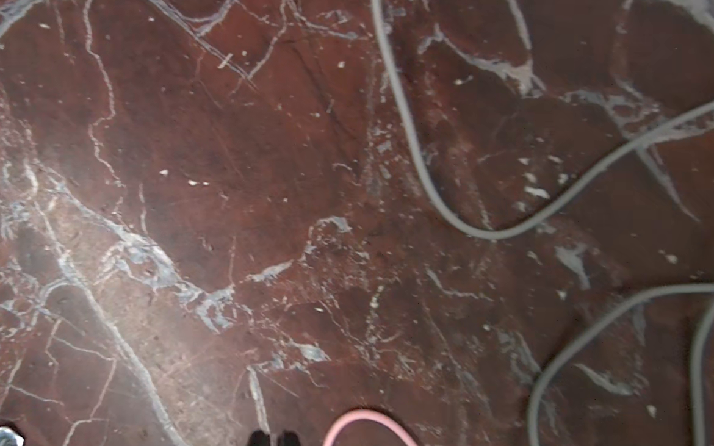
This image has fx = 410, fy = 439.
range the spot at column 169, row 291 to the spot at column 468, row 219 (centimetres): 15.7
the spot at column 86, row 368 ↔ the spot at column 317, row 116 distance (centimetres): 16.9
farther from viewpoint the spot at column 669, row 392 vs the spot at column 317, row 116: spot at column 669, row 392
